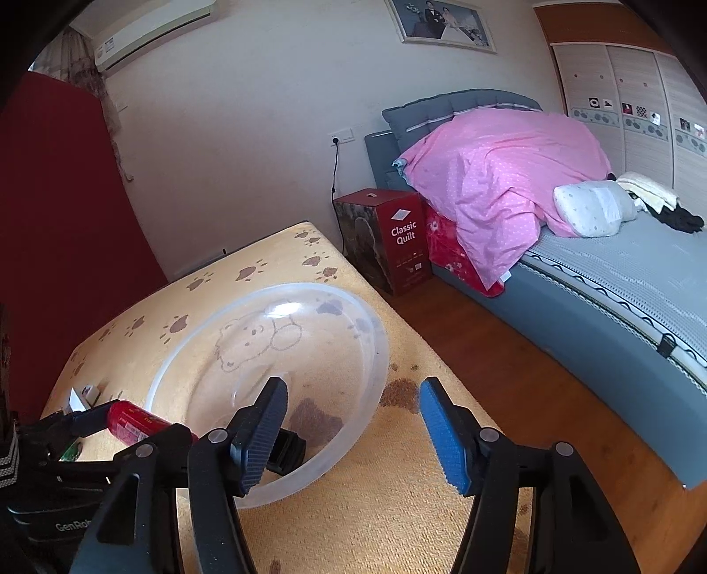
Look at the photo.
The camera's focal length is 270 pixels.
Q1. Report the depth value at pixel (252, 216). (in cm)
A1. Looking through the camera, pixel (252, 216) is about 153.3 centimetres away.

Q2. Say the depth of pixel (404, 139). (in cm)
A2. The camera is separated from pixel (404, 139) by 139.8 centimetres.

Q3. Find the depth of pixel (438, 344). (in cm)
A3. From the lens, pixel (438, 344) is about 113.1 centimetres away.

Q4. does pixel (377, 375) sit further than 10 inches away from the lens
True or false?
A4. false

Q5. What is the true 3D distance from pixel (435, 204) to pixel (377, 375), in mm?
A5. Pixel (435, 204) and pixel (377, 375) sit about 1279 millimetres from each other.

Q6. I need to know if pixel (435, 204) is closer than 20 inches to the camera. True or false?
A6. false

